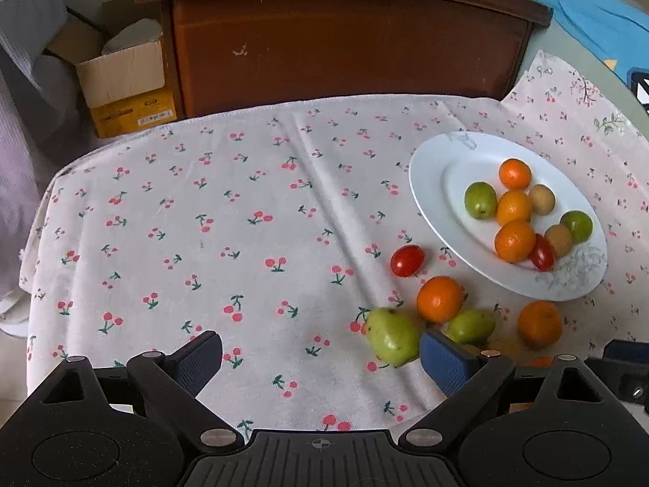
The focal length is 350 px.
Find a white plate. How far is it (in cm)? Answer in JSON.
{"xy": [448, 162], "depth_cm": 30.7}
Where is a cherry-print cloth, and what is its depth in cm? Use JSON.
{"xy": [260, 225], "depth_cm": 25.1}
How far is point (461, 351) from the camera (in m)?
0.11
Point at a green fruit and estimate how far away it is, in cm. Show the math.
Position in the image: (393, 338)
Endpoints: (369, 313), (414, 358)
Apparent span = √((414 - 369)² + (358 - 313)²) = 64 px
Real span ≈ 3.5 cm
Distance from the camera = focal length × real span / apparent span = 350 × 3.5 / 64 = 19.1 cm
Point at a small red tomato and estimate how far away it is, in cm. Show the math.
Position in the image: (406, 261)
Endpoints: (397, 249), (416, 271)
Apparent span = √((416 - 397)² + (271 - 249)²) = 29 px
Real span ≈ 1.9 cm
Distance from the camera = focal length × real span / apparent span = 350 × 1.9 / 29 = 22.9 cm
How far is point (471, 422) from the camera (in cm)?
6.2
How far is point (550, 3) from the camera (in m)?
0.31
